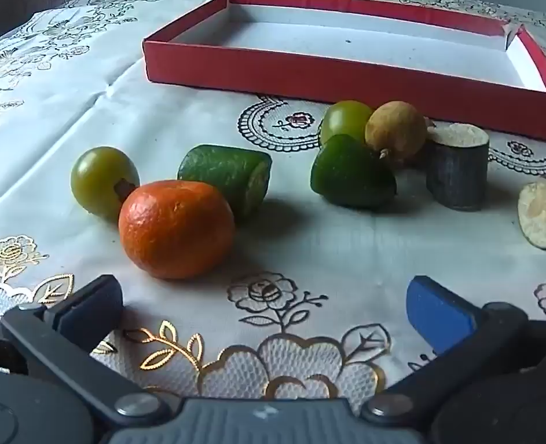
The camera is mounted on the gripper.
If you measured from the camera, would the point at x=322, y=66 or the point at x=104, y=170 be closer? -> point at x=104, y=170
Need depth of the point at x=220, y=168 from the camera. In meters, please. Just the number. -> 0.182
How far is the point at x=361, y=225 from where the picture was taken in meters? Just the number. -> 0.194
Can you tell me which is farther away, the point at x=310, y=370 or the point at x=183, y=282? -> point at x=183, y=282
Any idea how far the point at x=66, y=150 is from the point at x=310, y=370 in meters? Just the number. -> 0.203
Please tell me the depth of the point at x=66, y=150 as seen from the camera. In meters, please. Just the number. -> 0.246
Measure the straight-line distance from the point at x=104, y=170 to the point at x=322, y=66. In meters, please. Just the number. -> 0.156
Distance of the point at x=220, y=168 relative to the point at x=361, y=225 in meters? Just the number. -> 0.068
